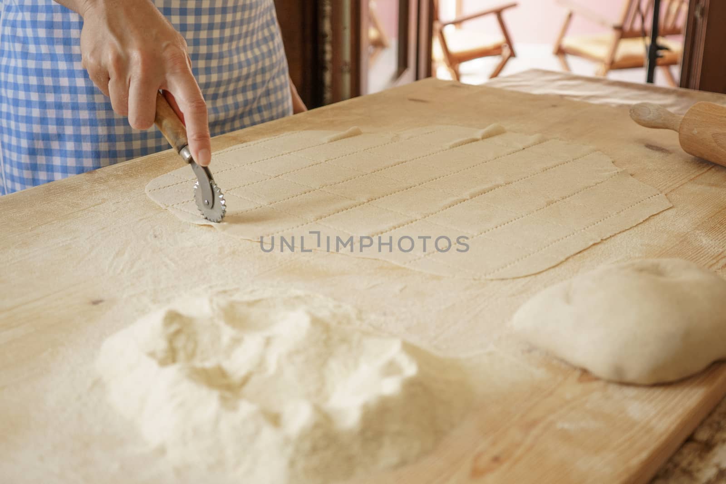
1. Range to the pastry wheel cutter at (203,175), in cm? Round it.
roughly 99 cm
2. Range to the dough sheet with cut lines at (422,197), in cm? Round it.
roughly 107 cm
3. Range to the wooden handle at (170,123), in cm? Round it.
roughly 98 cm
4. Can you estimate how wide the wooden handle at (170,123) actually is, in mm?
roughly 21 mm
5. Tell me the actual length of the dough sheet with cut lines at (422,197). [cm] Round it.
roughly 54 cm
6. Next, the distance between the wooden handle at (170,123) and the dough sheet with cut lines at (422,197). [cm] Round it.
roughly 27 cm
